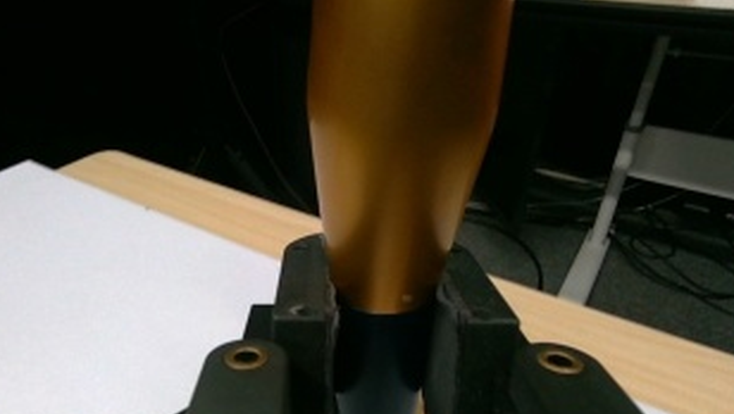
Distance of the gold ferrule @ (406, 132) relative to the point at (670, 324)?
Answer:
About 160.8cm apart.
Let me know the depth of the point at (723, 105).
Answer:
Roughly 141.7cm.
Assess if the gold ferrule @ (406, 132) is at a larger distance from the camera than the point at (706, 372).
Answer:
no
How far back from the lens is the point at (139, 227)?
Answer:
It's roughly 44.9cm from the lens.
